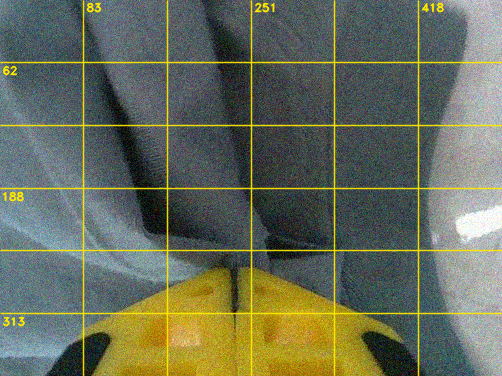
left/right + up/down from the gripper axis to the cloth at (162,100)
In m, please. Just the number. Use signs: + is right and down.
[-0.018, -0.038]

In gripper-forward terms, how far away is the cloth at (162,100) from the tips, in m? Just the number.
0.025

